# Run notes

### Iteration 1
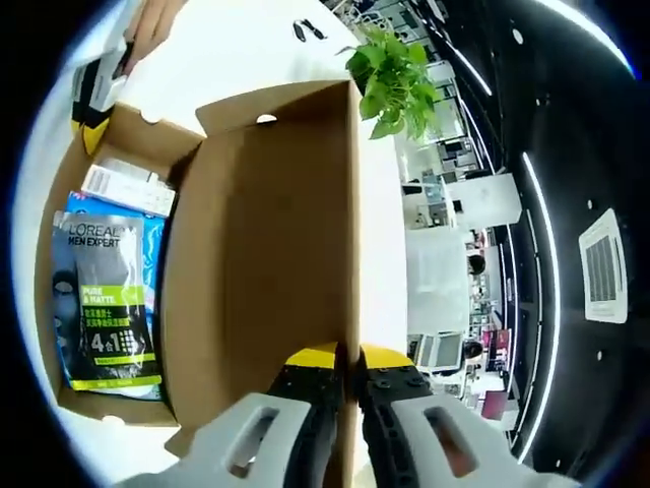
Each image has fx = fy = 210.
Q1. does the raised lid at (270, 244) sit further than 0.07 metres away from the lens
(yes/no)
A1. yes

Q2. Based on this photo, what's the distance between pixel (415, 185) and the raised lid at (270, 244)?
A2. 3.840 metres


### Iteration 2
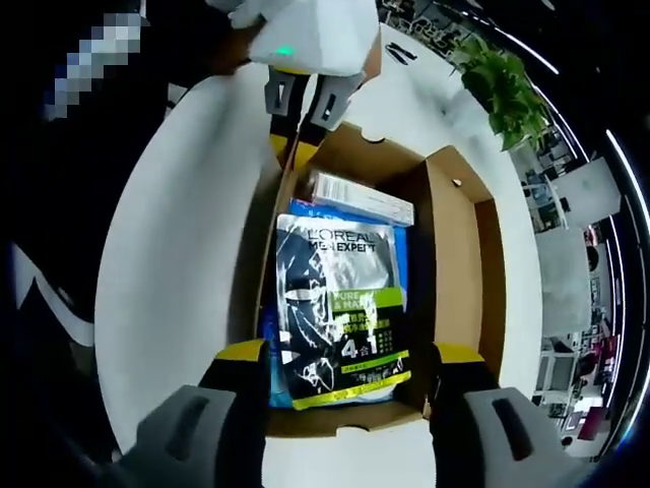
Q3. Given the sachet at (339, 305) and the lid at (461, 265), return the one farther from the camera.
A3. the lid

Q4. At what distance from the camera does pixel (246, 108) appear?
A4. 0.262 metres

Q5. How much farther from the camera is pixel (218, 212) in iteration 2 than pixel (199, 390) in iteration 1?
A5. 0.097 metres


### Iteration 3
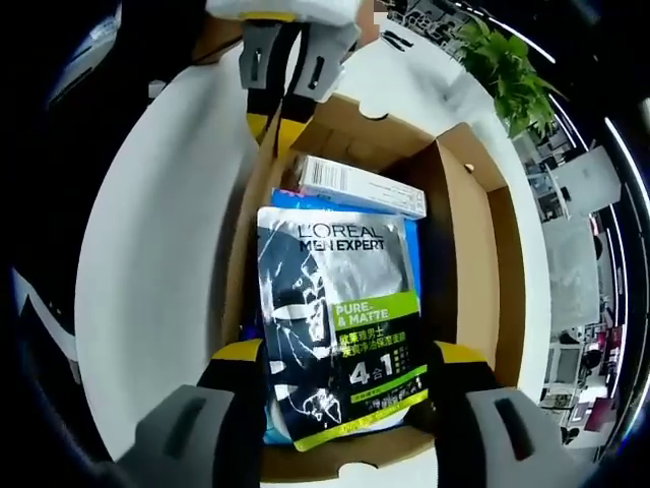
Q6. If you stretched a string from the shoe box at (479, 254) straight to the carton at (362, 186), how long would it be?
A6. 0.140 metres

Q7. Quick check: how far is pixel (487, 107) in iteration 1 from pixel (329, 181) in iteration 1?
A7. 5.271 metres

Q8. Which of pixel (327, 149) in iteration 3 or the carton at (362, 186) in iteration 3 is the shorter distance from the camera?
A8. the carton at (362, 186) in iteration 3

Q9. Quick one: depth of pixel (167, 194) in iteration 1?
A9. 0.162 metres

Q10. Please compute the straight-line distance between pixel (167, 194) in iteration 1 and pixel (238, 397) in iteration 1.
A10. 0.198 metres

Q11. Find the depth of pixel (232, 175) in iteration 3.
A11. 0.195 metres

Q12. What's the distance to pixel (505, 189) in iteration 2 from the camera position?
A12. 0.562 metres

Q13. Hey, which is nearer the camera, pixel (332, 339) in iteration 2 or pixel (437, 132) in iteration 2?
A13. pixel (332, 339) in iteration 2

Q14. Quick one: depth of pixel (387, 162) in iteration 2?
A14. 0.251 metres

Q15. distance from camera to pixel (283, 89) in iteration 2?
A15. 0.150 metres

